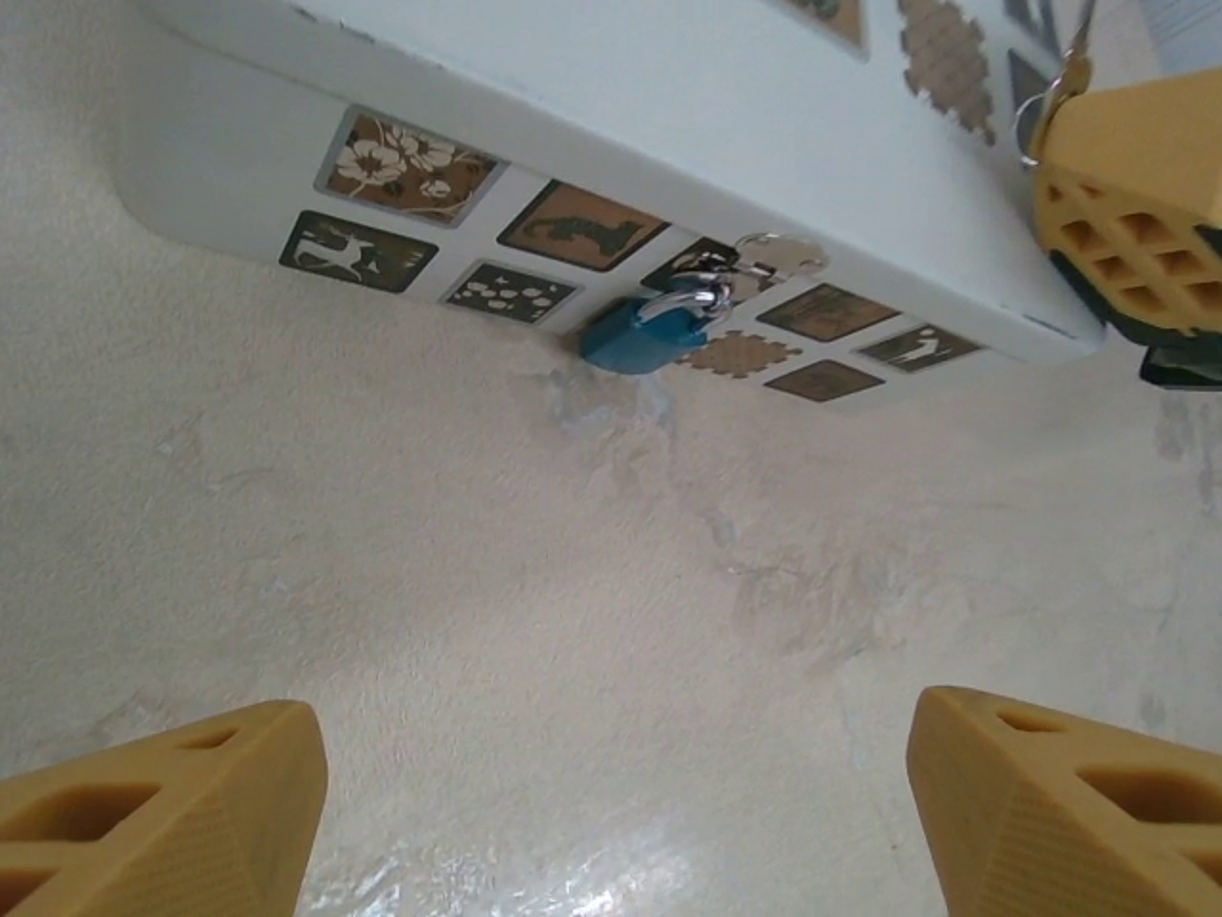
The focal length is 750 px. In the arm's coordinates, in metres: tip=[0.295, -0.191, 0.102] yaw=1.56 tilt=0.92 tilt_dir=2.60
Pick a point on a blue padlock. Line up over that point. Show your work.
Blue padlock: pixel (642, 335)
Where the gripper would land: (391, 706)
Offset right in the picture ≈ 0.045 m
Offset up in the picture ≈ 0.088 m
Picture right, in the arm's axes = (cos(yaw), sin(yaw)) = (cos(1.56), sin(1.56)) = (0.011, 1.000)
Picture up, in the arm's axes = (-sin(yaw), cos(yaw)) = (-1.000, 0.011)
Move = offset right × picture right + offset up × picture up = 0.045 × (0.011, 1.000) + 0.088 × (-1.000, 0.011) = (-0.088, 0.046) m
Target = tip + move = (0.295, -0.191) + (-0.088, 0.046) = (0.207, -0.145) m
Length of the move = √((-0.088)² + 0.046²) = 0.099 m
Lined up to begin with (within 0.02 m)? 0.099 ≥ 0.02, so no
